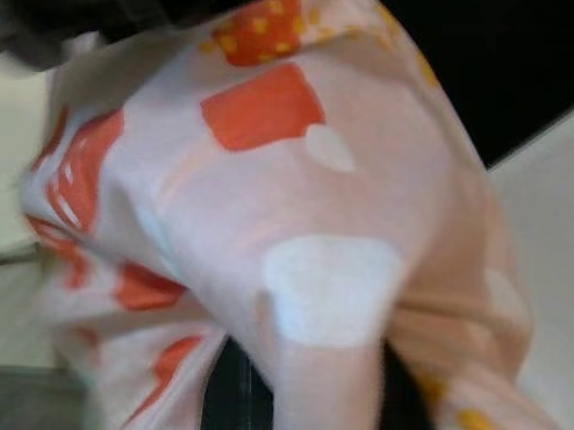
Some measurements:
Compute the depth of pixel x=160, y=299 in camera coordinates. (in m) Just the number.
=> 0.114
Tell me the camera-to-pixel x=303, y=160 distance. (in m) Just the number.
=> 0.079
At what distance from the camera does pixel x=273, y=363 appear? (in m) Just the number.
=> 0.063
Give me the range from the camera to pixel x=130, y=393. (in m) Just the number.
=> 0.127
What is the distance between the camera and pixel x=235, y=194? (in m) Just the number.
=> 0.074
